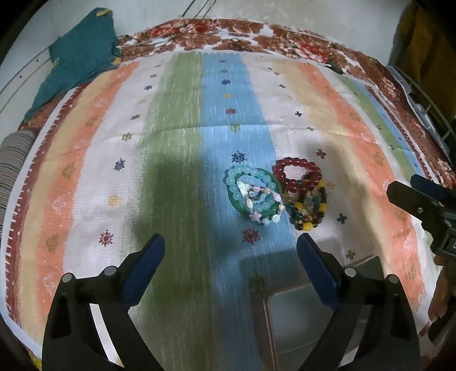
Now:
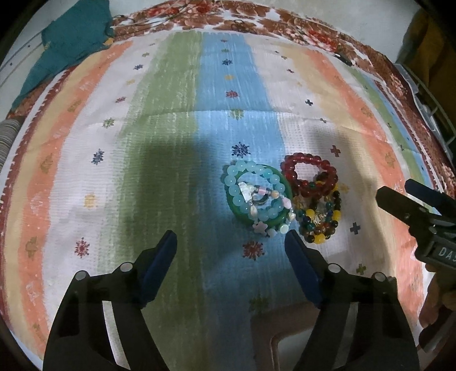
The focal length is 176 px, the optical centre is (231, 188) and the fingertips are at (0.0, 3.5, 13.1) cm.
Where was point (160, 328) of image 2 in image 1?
[172, 303]
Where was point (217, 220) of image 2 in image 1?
[221, 212]
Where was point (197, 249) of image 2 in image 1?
[205, 233]
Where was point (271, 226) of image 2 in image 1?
[265, 216]
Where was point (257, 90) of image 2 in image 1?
[252, 105]
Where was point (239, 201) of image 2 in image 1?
[238, 196]
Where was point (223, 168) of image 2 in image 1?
[224, 172]
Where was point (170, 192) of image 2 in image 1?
[183, 191]
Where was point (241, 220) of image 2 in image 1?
[240, 211]
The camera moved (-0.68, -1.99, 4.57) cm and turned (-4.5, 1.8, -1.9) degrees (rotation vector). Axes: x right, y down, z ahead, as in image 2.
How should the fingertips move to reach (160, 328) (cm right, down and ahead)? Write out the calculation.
Match in image 1: (172, 303)
Lens distortion: too large to triangulate
Estimated depth: about 11.5 cm
Right of the camera: about -6.7 cm
Down from the camera: about 13.2 cm
From the fingertips = (right, down, depth) - fingertips = (-6.7, 13.2, 11.5) - (0.0, 3.5, 13.1) = (-6.7, 9.7, -1.6) cm
Between the fingers? no
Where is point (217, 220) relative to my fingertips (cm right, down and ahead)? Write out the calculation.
Match in image 1: (221, 212)
Lens distortion: small
Corrected for the turn = (221, 212) rotated by (4.5, -1.8, 1.9) degrees = (215, 198)
Parallax in y = 198 - 220 = -22 px
Pixels from centre = 198 - 188 = 10 px
Depth = (focal length * move down - pixels from centre * move ahead) / parallax = (176 * (-1.99) - 10 * 4.57) / (-22) = (-350.24 - 45.7) / (-22) = -395.94 / (-22) = 18.0 cm
Right of the camera = (x - centre x) * depth / focal length = (217 - 231) * 18.0 / 176 = -1.4 cm
Down from the camera = (y - centre y) * depth / focal length = (220 - 188) * 18.0 / 176 = 3.3 cm
From the fingertips = (right, down, depth) - fingertips = (-1.4, 3.3, 18.0) - (0.0, 3.5, 13.1) = (-1.4, -0.2, 4.9) cm
Between the fingers? no
